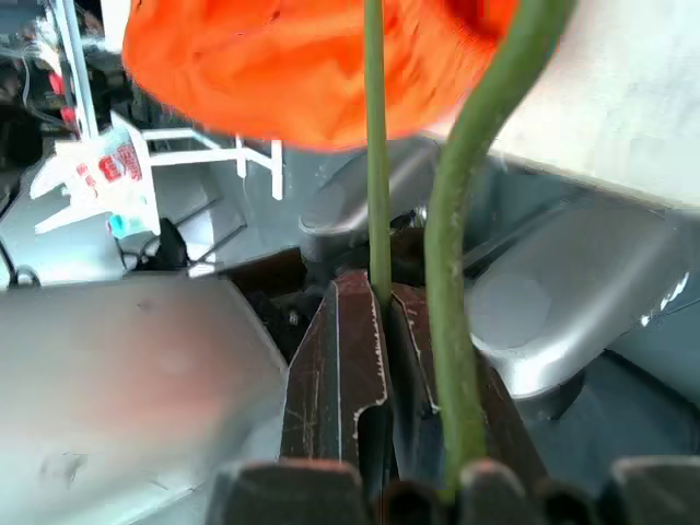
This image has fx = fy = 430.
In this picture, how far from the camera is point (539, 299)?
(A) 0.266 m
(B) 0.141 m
(A)
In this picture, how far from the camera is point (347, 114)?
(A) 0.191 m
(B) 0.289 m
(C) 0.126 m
(A)
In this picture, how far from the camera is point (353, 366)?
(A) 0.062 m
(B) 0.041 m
(A)
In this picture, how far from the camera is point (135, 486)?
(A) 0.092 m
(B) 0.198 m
(B)
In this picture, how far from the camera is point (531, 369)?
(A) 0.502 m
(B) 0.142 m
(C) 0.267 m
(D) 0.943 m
(C)
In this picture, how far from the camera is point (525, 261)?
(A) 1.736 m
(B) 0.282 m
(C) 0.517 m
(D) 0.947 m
(B)
